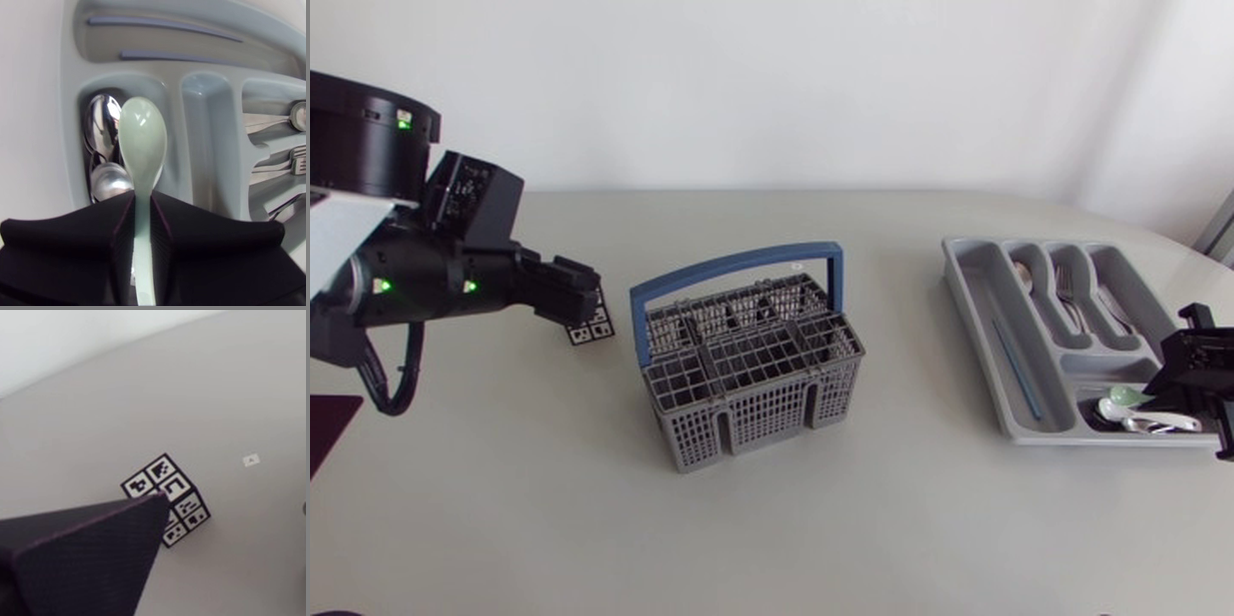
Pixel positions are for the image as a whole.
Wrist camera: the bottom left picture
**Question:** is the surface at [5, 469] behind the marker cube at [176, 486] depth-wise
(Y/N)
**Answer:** Y

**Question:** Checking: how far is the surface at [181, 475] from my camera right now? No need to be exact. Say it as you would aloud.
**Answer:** Thirty-two centimetres

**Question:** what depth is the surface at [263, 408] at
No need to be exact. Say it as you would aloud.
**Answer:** Forty-two centimetres

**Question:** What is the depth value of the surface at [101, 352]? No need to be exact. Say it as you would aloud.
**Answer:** Sixty-seven centimetres

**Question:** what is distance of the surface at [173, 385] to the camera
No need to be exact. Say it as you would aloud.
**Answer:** Fifty-one centimetres

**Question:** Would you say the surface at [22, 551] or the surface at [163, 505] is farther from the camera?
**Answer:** The surface at [163, 505]

